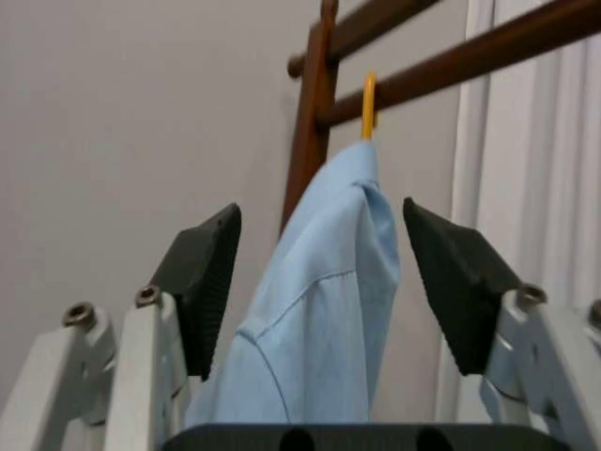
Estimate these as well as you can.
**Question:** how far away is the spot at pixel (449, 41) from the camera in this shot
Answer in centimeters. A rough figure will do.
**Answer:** 66 centimeters.

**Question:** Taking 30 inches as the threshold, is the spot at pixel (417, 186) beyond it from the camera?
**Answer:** No.

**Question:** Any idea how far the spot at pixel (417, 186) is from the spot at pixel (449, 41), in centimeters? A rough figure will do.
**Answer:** 27 centimeters.

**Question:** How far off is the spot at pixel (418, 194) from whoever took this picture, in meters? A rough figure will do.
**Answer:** 0.61 meters.

